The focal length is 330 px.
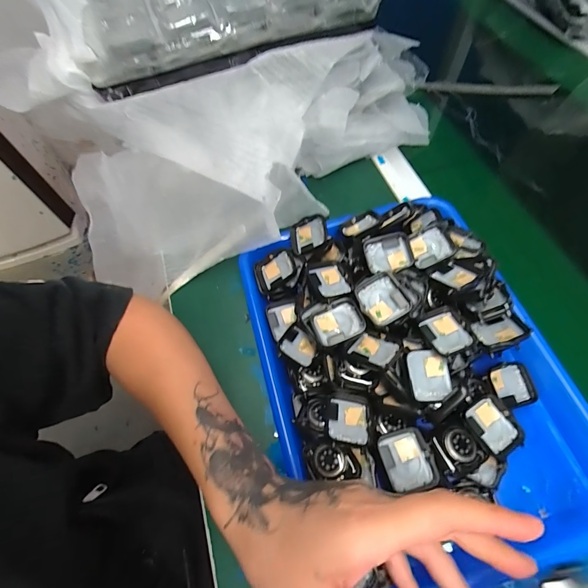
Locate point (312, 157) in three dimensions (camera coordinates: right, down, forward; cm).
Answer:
(2.3, -17.1, 41.7)

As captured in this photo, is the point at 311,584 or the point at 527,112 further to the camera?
the point at 527,112

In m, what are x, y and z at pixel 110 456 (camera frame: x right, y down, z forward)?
(-0.249, 0.219, 0.450)

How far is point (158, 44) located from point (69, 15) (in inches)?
4.00

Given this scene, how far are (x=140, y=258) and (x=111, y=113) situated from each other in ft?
0.51

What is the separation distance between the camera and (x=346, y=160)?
432 millimetres

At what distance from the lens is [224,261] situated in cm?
36.1

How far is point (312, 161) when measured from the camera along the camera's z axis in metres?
0.42

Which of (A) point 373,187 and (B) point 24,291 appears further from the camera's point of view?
(A) point 373,187

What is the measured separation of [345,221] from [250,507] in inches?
11.11

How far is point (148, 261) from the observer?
40.5 centimetres

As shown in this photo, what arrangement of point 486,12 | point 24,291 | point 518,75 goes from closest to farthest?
point 24,291
point 518,75
point 486,12

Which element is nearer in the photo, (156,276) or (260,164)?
(260,164)

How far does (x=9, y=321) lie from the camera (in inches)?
9.77

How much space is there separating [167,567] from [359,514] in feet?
0.89

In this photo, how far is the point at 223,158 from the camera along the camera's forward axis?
295mm

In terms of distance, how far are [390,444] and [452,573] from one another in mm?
85

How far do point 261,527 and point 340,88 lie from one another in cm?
39.6

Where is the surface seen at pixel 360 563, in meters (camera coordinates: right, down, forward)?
(0.032, 0.130, 0.160)

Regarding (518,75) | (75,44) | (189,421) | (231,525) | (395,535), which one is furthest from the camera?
(518,75)

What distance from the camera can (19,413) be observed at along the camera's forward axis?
0.823 feet

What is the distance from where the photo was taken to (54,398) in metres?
0.26

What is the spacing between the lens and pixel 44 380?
25.1 centimetres
